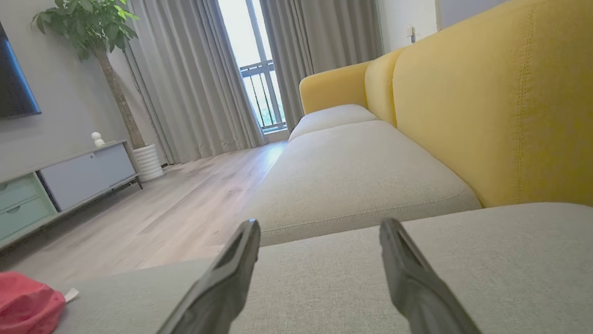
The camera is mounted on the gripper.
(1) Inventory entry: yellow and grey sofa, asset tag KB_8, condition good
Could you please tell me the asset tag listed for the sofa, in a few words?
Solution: KB_8
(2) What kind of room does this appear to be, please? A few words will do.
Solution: A living room
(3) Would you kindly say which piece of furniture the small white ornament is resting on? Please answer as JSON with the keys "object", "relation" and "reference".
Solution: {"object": "small white ornament", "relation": "on", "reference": "low cabinet"}
(4) Give me the depth of the seat @ <322, 325>. Report lengths in centimetres. Just the number.
Solution: 27
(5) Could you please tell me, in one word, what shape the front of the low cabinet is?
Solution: Rectangular
